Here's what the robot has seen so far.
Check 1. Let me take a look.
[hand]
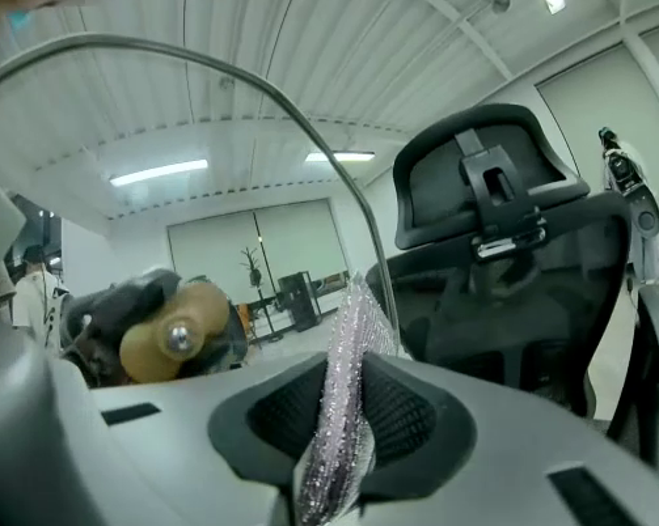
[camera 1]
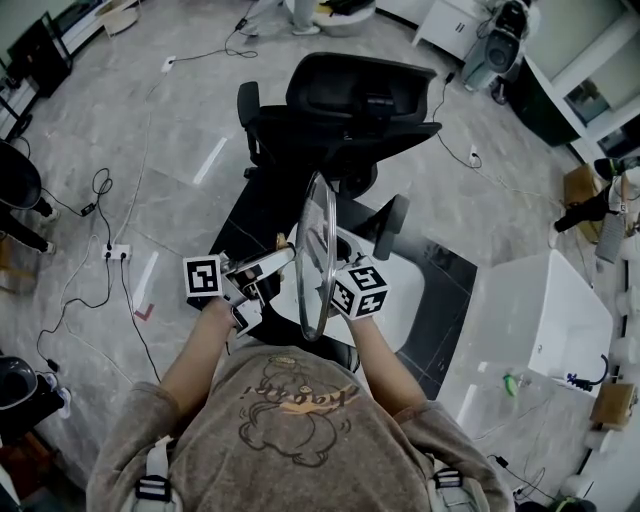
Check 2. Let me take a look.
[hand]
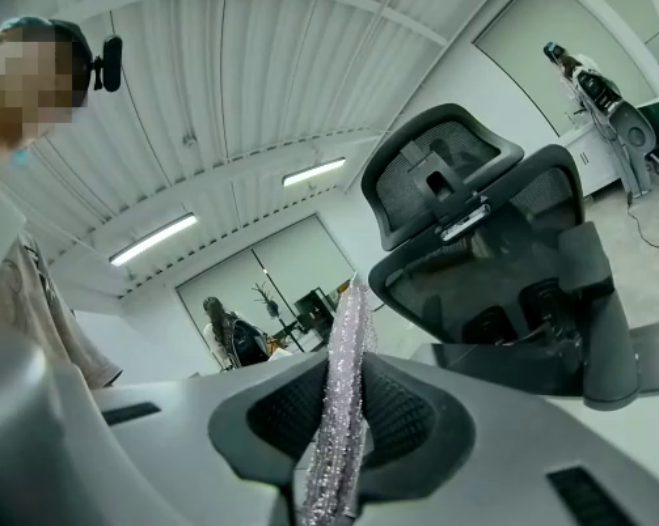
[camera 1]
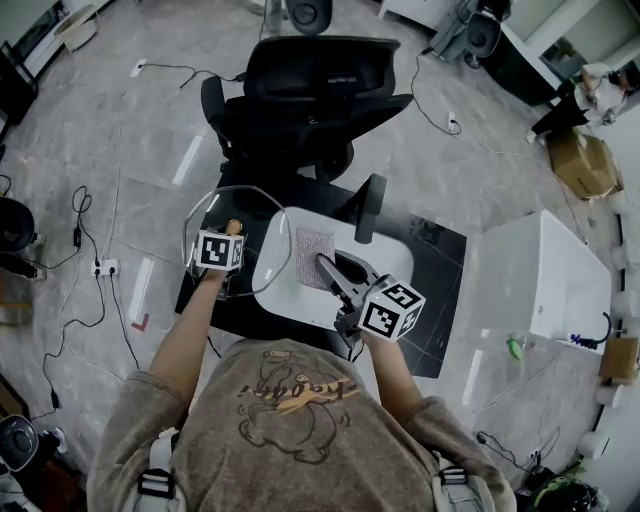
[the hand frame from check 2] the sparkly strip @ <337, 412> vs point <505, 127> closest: The sparkly strip @ <337, 412>.
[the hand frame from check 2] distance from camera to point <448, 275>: 0.371 meters.
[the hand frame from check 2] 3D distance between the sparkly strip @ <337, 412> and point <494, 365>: 0.335 meters.
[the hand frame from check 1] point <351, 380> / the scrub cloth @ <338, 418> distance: 0.020 meters.
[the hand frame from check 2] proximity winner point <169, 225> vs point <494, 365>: Point <494, 365>.
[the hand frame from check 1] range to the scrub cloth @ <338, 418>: 0.084 meters.
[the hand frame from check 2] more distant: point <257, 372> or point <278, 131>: Point <278, 131>.
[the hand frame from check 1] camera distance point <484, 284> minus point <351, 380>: 0.162 meters.
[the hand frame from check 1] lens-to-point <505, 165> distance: 0.172 meters.
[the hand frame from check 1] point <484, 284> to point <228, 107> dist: 2.586 meters.
